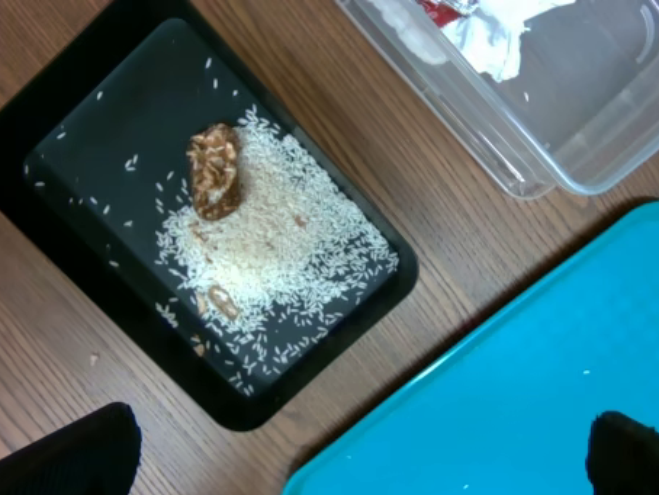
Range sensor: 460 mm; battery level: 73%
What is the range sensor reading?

The range sensor reads 460 mm.

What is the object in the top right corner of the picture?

A clear plastic container

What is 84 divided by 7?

12

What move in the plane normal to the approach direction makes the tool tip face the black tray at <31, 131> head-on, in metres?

0.243 left and 0.010 up

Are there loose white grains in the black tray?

Yes, there are.

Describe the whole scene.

A black tray holding scattered white grains and a brown lump sits on a wood-grain surface. A clear plastic container with crumpled white and red material inside is at the top right, and a bright blue tray is at the lower right. Two dark gripper fingers show at the bottom edges.

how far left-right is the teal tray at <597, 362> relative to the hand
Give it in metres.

0.187 right

